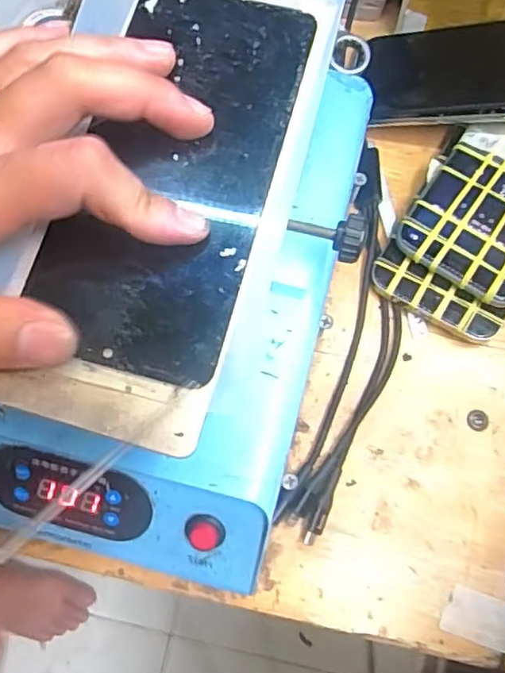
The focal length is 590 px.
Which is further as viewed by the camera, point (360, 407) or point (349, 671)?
point (349, 671)

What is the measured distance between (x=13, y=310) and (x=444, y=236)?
23.2 cm

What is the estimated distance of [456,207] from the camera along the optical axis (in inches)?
12.95

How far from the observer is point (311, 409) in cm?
32.7

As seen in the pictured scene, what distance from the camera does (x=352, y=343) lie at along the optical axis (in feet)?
1.104

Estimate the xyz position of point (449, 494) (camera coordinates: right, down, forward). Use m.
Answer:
(0.103, 0.083, 0.310)

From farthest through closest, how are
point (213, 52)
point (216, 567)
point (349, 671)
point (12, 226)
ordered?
1. point (349, 671)
2. point (216, 567)
3. point (213, 52)
4. point (12, 226)

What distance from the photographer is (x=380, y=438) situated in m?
0.321

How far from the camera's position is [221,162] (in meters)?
0.217

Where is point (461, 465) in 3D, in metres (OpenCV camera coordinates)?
(0.111, 0.069, 0.314)

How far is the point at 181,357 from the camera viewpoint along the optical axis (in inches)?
7.78

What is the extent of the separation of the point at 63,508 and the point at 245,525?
0.268 ft

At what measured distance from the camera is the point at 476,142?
339 mm

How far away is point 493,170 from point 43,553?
1.063ft

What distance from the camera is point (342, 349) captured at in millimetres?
335

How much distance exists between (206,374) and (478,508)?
19.0 centimetres

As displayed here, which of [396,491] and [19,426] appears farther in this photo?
[396,491]

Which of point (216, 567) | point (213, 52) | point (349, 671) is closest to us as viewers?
point (213, 52)

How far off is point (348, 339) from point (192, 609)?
748mm

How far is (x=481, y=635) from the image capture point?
0.959 ft

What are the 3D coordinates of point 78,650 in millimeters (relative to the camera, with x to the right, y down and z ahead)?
(-266, 479, 911)

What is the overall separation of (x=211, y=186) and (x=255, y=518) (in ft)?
0.442

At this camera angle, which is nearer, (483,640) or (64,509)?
(64,509)
